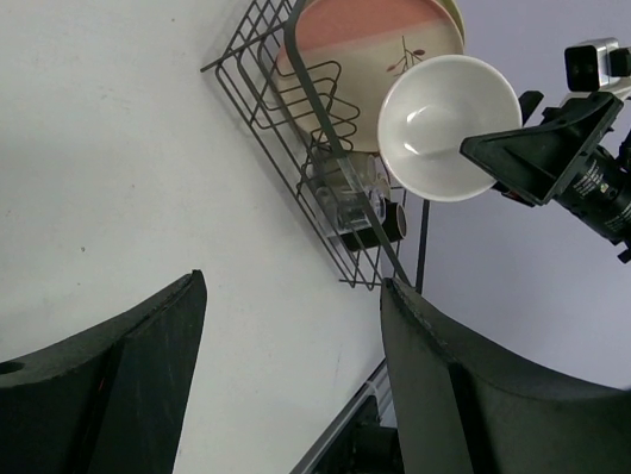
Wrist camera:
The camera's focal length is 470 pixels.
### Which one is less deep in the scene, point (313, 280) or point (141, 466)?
Point (141, 466) is closer to the camera.

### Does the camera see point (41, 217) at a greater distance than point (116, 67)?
No.

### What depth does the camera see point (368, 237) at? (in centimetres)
Somewhere near 60.4 cm.

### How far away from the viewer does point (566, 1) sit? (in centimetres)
71.1 cm or so.

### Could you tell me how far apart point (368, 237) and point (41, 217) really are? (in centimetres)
Somewhere around 40.1 cm.

